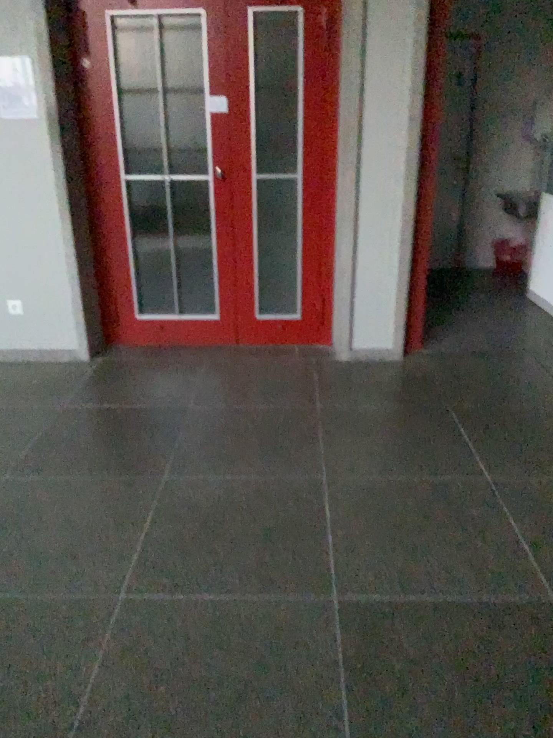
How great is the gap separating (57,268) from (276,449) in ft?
6.16

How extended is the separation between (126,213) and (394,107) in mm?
1699

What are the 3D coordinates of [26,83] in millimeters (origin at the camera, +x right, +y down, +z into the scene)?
(-1351, -1501, 3324)

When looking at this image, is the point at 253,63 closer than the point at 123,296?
Yes

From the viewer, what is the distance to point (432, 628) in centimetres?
179

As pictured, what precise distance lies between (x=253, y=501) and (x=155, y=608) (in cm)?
62

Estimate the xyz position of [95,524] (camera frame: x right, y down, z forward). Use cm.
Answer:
(-66, 60, 226)

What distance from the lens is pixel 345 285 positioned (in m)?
3.68

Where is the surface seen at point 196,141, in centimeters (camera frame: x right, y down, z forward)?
(-47, -130, 364)

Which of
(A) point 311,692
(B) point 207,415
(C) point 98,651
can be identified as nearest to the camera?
(A) point 311,692

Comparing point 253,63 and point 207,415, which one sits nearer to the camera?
point 207,415

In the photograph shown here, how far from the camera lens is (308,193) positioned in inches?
145

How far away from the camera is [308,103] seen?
3.51m

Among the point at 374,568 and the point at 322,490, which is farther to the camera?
the point at 322,490

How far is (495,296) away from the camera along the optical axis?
4.93 metres

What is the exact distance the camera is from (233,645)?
1.74 m

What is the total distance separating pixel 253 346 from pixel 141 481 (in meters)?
1.67

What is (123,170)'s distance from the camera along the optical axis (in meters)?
3.71

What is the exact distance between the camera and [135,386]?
343cm

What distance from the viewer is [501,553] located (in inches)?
82.5

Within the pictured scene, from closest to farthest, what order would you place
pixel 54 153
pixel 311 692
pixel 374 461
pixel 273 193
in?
pixel 311 692
pixel 374 461
pixel 54 153
pixel 273 193

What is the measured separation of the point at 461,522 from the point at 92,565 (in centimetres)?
132

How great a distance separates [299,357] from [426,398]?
0.90m
